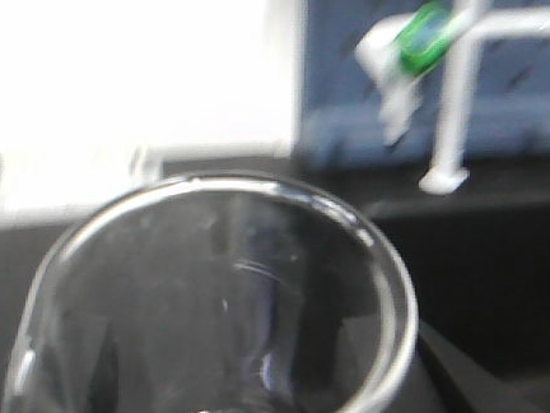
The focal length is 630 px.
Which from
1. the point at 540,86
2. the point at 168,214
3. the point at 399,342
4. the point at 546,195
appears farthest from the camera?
the point at 540,86

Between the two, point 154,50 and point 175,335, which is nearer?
point 175,335

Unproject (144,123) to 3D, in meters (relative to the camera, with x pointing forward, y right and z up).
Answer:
(0.861, -0.181, 0.116)

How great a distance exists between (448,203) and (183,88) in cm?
37.4

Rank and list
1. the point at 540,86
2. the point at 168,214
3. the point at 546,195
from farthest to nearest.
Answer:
the point at 540,86 → the point at 546,195 → the point at 168,214

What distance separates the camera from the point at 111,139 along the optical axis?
0.863 metres

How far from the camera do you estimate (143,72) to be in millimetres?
830

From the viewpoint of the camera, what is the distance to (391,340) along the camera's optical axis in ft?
0.331

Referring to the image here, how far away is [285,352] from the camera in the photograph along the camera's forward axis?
0.131m

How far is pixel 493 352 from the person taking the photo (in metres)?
0.864

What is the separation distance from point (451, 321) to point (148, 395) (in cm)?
75.7

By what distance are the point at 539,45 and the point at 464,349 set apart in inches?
16.68

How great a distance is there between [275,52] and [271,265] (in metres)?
0.752

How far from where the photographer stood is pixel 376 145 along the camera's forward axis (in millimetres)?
817

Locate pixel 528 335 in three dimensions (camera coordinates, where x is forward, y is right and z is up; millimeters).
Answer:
(861, 330, -169)

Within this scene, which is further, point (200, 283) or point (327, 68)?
point (327, 68)

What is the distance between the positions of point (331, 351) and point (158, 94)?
0.772 m

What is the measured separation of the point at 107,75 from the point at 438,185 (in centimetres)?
45.0

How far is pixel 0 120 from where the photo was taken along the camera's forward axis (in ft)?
2.715

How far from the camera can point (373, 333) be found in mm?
107

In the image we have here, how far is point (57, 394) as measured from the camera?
3.83 inches

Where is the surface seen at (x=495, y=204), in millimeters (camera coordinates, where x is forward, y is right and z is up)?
(770, 260, 3)

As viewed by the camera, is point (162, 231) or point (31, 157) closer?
point (162, 231)
